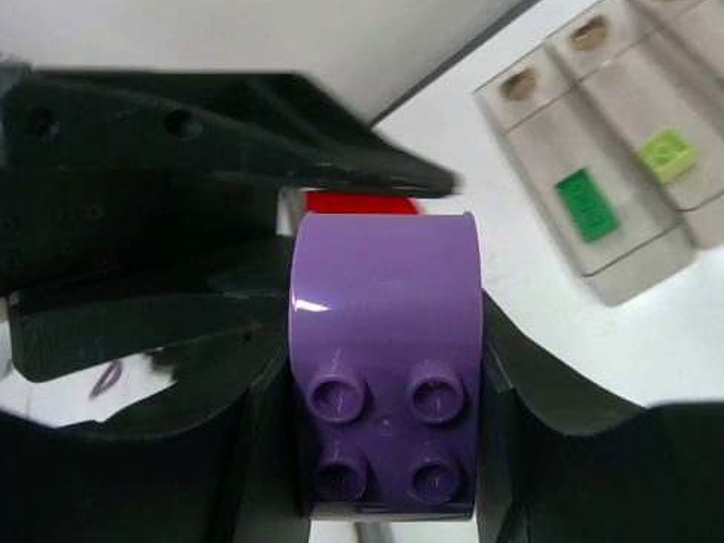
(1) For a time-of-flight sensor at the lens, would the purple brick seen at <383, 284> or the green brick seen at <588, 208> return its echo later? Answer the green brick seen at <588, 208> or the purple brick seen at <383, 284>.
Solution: the green brick
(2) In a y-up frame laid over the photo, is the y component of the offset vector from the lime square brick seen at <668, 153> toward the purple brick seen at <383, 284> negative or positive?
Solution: negative
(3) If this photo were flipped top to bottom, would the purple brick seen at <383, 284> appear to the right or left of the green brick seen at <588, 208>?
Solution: left
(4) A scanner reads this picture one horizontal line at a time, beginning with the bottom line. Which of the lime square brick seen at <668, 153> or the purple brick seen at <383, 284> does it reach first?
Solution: the purple brick
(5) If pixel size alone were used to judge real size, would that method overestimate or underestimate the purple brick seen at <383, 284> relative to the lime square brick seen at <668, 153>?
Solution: overestimate
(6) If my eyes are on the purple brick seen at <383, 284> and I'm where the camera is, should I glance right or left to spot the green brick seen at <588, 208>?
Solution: right
